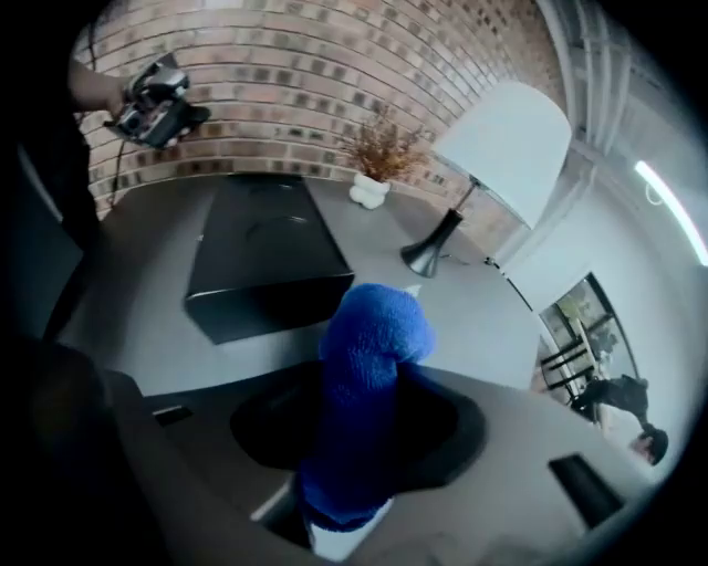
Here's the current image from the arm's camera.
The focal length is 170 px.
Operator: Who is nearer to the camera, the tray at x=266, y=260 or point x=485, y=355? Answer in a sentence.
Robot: Measured from the camera, the closer of the tray at x=266, y=260 and point x=485, y=355 is the tray at x=266, y=260.
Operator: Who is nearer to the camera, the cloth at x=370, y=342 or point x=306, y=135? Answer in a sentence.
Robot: Measured from the camera, the closer of the cloth at x=370, y=342 and point x=306, y=135 is the cloth at x=370, y=342.
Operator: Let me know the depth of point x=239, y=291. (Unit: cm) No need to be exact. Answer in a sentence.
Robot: Point x=239, y=291 sits 11 cm from the camera.
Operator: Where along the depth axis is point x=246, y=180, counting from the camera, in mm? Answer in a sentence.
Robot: From the lens, point x=246, y=180 is about 214 mm away.
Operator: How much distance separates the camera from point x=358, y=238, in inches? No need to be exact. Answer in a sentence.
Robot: In this image, the depth of point x=358, y=238 is roughly 14 in.
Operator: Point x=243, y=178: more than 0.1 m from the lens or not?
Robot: yes
